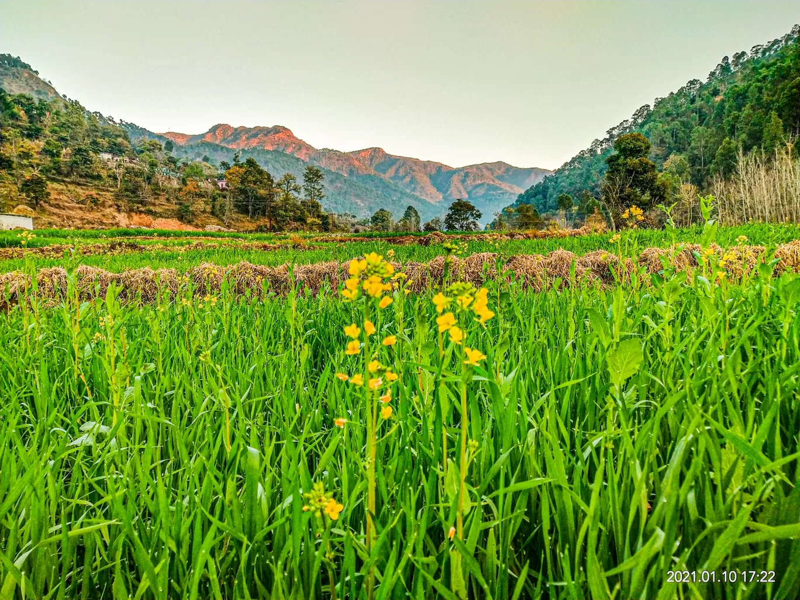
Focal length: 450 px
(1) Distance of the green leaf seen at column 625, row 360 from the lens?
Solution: 1069mm
